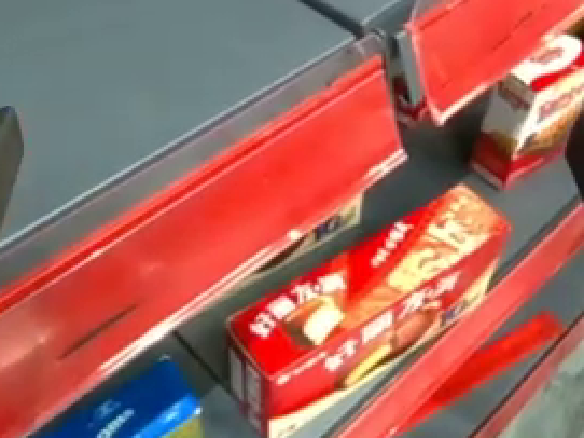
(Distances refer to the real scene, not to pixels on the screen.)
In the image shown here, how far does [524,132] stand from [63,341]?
0.59 meters

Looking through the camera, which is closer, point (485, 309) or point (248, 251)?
point (248, 251)

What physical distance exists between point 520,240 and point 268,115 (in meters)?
0.56

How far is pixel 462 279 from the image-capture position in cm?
59.0

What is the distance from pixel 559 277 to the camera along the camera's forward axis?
3.720ft

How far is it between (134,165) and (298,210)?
2.19 inches

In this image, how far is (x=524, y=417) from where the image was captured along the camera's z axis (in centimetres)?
109.8

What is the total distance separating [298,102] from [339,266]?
33.1 cm

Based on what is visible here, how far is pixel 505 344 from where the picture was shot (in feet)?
3.48

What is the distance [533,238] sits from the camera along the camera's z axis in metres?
0.72

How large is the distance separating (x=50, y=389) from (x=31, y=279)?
0.099ft

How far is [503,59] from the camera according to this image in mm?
277

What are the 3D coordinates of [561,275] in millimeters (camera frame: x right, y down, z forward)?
(411, 84, 1137)

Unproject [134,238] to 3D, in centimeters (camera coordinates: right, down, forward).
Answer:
(-4.2, 0.5, 18.9)

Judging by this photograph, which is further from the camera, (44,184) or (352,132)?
(352,132)

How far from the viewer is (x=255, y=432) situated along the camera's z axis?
1.854 ft

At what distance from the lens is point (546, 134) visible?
72.5 cm

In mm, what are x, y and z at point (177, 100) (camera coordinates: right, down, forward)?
(-34, -35, 208)

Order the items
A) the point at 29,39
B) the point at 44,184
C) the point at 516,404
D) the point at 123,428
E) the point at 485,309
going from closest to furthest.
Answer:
1. the point at 44,184
2. the point at 29,39
3. the point at 123,428
4. the point at 485,309
5. the point at 516,404

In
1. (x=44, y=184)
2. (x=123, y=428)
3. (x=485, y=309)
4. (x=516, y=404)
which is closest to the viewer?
(x=44, y=184)

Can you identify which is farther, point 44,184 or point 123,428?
point 123,428

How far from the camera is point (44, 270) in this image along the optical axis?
0.17 metres

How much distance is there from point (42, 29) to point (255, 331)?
30.9 cm
